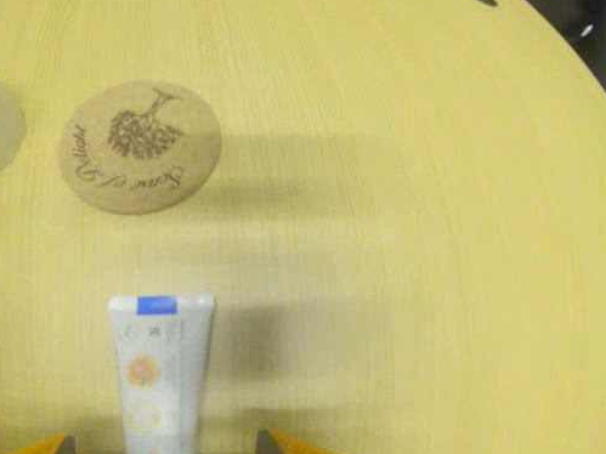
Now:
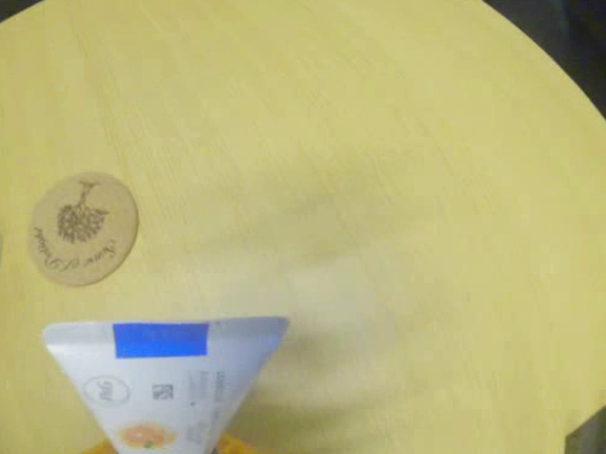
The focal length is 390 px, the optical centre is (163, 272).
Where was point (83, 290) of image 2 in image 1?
[118, 219]
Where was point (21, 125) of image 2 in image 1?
[96, 20]
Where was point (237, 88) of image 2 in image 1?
[363, 56]
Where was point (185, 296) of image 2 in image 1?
[254, 260]
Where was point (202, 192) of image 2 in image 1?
[306, 144]
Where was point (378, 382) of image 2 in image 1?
[435, 419]
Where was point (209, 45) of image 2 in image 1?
[339, 9]
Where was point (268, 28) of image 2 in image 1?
[401, 18]
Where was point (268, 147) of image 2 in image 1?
[388, 124]
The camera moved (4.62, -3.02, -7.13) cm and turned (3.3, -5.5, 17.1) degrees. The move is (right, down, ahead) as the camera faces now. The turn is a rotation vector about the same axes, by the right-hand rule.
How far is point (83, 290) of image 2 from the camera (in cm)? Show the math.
In image 1: (118, 219)
Lens distortion: too large to triangulate
Estimated depth ≈ 28.0 cm
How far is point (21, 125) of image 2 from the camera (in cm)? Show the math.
In image 1: (96, 20)
Lens distortion: too large to triangulate
Estimated depth ≈ 33.9 cm
